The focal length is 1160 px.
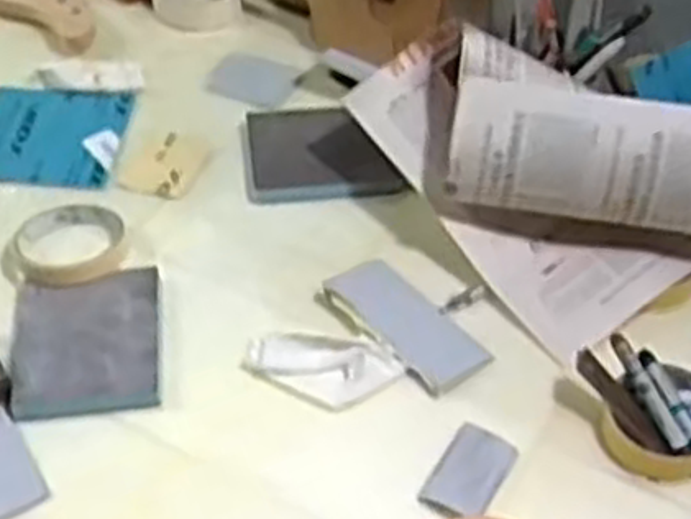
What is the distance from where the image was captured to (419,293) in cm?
84.3

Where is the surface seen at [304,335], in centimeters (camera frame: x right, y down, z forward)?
(-2.9, 5.4, 81.5)

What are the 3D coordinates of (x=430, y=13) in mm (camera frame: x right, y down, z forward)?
(71, -203, 966)

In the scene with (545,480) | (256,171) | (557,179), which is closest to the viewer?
(545,480)

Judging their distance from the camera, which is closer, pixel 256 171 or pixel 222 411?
pixel 222 411

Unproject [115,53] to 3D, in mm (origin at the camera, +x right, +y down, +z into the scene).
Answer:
(-203, -182, 1047)

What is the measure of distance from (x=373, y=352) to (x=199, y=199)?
0.683 ft

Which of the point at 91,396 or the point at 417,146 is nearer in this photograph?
the point at 91,396

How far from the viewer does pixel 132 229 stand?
0.899m

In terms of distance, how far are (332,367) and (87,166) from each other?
0.954ft

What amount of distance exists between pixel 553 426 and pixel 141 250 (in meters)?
0.336

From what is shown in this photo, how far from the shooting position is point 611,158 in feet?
2.608

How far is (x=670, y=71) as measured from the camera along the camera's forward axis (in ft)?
2.729

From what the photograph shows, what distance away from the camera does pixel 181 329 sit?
0.827 m

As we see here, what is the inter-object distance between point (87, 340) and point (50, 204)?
0.161 metres

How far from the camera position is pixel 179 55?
105.3 cm

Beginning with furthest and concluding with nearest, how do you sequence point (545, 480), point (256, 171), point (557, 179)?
1. point (256, 171)
2. point (557, 179)
3. point (545, 480)

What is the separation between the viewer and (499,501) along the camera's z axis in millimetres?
738

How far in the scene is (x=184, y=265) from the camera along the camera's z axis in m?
0.869

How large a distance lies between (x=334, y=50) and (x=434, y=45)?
0.528 ft

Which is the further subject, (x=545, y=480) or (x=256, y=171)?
(x=256, y=171)

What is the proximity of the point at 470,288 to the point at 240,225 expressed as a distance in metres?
0.189

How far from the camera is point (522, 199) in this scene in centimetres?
82.3
